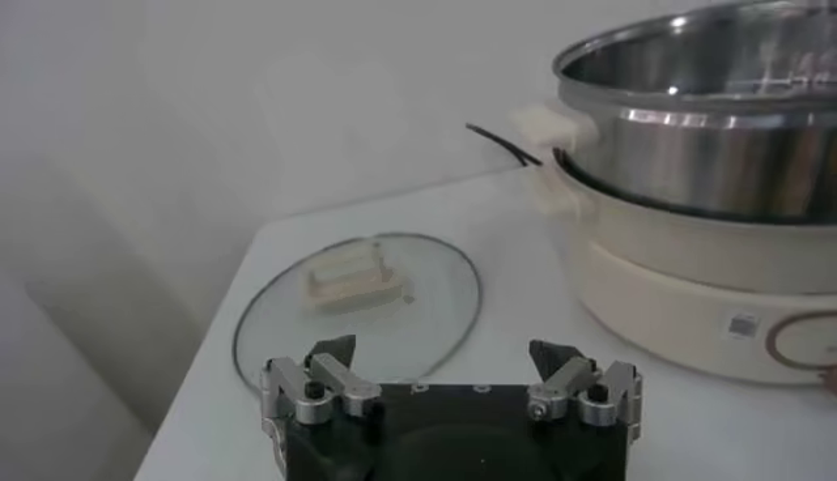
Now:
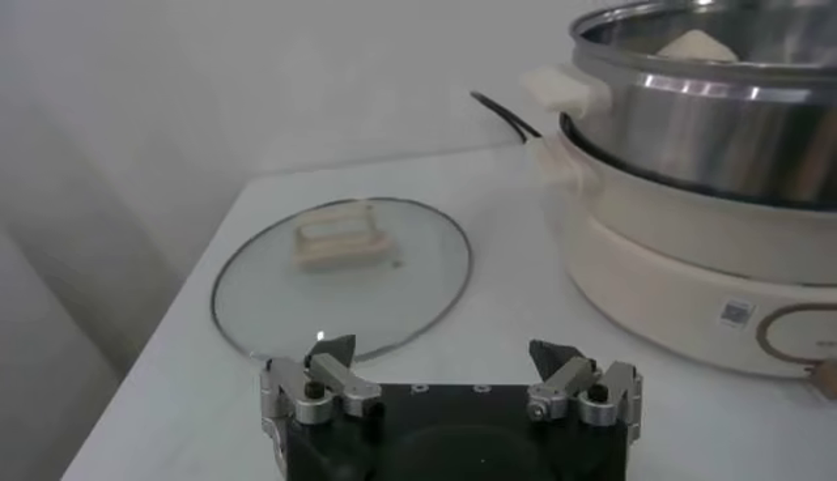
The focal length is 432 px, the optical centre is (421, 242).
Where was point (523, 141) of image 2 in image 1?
[524, 166]
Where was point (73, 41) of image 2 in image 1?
[88, 112]
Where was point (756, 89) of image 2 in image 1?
[733, 118]
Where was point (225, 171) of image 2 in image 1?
[236, 220]
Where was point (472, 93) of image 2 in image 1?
[468, 125]
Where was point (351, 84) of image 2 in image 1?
[350, 126]
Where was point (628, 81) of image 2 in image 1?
[612, 114]
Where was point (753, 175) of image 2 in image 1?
[742, 196]
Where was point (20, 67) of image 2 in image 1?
[40, 141]
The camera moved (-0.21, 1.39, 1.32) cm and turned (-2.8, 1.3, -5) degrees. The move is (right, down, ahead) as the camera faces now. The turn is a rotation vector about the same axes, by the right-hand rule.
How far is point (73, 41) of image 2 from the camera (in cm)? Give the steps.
Same point in image 1: (88, 112)
Lens distortion: small
With the camera's turn undone = (88, 112) rotated by (2.8, -1.3, 5) degrees = (80, 56)
Parallax in y = 56 - 41 = 15 px
Pixels from centre = 56 - 242 = -186 px
Depth = (focal length * move down - pixels from centre * move ahead) / parallax = (432 * 1.39 - (-186) * 1.32) / 15 = (600.48 - (-245.52)) / 15 = 846 / 15 = 56.4 cm
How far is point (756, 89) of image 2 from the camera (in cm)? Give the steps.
Same point in image 1: (733, 118)
Lens distortion: small
With the camera's turn undone = (733, 118) rotated by (2.8, -1.3, 5) degrees = (733, 124)
Parallax in y = 124 - 89 = 35 px
Pixels from centre = 124 - 242 = -118 px
Depth = (focal length * move down - pixels from centre * move ahead) / parallax = (432 * 1.39 - (-118) * 1.32) / 35 = (600.48 - (-155.76)) / 35 = 756.24 / 35 = 21.6 cm
